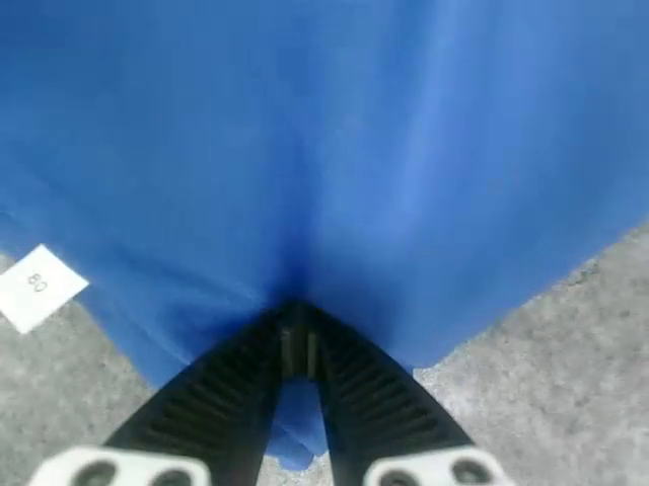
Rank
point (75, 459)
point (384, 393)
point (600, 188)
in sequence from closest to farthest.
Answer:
point (75, 459) < point (384, 393) < point (600, 188)

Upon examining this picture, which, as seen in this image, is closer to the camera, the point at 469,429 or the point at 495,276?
the point at 495,276

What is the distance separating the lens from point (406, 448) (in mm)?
80

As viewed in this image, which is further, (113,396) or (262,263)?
(113,396)

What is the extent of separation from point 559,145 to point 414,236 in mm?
41

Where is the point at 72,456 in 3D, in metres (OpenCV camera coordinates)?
(-0.039, 0.031, 0.067)

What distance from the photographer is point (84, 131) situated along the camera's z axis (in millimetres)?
108

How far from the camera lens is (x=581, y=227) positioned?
0.394 ft

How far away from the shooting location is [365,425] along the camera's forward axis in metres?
0.086

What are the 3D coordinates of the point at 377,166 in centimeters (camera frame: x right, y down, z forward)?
(1.1, -1.9, 11.4)

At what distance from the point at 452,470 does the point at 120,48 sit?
107mm

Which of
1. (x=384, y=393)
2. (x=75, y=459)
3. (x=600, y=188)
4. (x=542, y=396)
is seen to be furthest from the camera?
(x=542, y=396)

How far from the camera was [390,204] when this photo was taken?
11.7 centimetres

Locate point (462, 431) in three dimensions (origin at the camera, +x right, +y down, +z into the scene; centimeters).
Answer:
(2.3, 3.4, 8.3)

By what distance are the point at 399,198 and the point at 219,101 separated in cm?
4.9

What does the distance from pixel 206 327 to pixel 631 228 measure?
0.118 metres

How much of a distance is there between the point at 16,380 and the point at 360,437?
122mm

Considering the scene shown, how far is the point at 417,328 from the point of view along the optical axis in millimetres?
132

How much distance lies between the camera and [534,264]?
0.410 feet

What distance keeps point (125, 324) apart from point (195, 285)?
25 mm

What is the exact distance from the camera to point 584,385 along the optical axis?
13.9 centimetres

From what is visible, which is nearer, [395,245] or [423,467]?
[423,467]

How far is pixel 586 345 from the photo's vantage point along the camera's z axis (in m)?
0.133
